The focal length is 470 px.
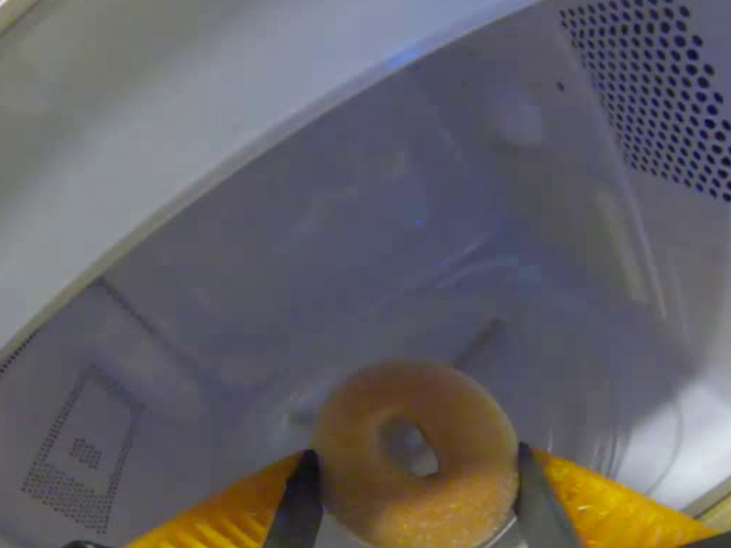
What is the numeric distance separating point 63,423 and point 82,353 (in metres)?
0.06

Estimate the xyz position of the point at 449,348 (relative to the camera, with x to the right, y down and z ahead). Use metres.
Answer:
(0.047, 0.049, 0.256)

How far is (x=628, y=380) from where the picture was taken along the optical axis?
0.18 metres

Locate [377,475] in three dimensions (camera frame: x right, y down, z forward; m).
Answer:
(0.002, 0.064, 0.116)

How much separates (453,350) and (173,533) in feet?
0.65

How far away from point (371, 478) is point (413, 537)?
0.89 inches

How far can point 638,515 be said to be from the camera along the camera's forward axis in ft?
0.25

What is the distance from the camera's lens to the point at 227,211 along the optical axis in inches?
11.22

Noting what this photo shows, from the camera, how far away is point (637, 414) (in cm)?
16.1

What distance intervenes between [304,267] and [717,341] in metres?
0.25

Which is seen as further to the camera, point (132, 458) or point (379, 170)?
point (379, 170)

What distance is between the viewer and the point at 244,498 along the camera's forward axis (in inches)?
4.04

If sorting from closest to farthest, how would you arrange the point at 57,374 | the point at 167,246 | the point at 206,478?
the point at 57,374
the point at 206,478
the point at 167,246

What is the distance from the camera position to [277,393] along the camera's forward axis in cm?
30.5

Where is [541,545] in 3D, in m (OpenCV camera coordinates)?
(0.041, 0.076, 0.087)

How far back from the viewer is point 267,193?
0.931ft

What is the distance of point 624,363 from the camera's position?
0.611 feet

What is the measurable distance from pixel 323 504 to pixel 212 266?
0.21 meters

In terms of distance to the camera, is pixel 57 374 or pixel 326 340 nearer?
pixel 57 374

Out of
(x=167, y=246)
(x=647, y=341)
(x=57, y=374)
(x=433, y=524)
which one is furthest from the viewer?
(x=167, y=246)

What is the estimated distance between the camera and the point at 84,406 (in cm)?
22.1

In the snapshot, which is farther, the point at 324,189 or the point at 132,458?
the point at 324,189

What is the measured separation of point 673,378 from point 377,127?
0.749 ft
